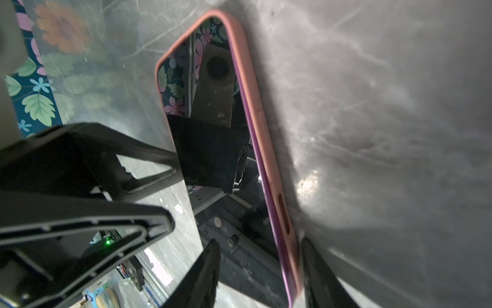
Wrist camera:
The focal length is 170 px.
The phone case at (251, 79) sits 8.0 cm from the camera.
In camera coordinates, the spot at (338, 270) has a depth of 8.6 cm.
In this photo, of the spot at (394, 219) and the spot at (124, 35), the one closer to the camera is the spot at (394, 219).
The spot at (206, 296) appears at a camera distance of 8.1 cm.
